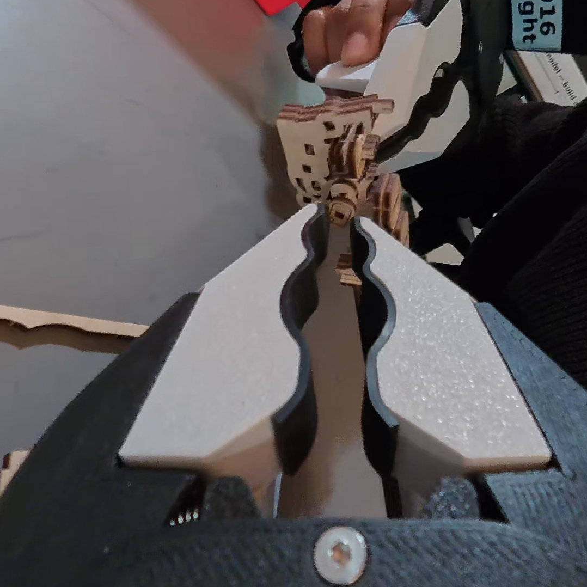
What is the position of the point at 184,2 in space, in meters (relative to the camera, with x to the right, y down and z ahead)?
(-0.059, -0.160, 0.237)

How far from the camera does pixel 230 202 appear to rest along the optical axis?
203 millimetres

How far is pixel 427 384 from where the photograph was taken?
7.5 cm

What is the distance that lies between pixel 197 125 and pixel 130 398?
0.160m

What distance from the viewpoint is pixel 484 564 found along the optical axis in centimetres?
5.0

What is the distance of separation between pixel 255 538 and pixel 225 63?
0.833 ft

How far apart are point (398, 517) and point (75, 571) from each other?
0.682 feet

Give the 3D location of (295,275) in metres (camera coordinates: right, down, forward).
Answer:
(0.001, -0.005, 0.102)

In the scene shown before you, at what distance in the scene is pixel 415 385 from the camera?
0.075m

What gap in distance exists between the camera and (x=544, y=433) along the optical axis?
0.066 m

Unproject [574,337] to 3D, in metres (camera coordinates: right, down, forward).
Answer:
(0.169, 0.026, 0.247)

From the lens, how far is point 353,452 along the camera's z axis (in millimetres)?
210

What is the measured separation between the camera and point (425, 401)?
0.238 feet

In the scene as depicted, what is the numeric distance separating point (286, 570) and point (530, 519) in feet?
0.104

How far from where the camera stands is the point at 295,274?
10.3 centimetres

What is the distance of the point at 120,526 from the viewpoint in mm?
62
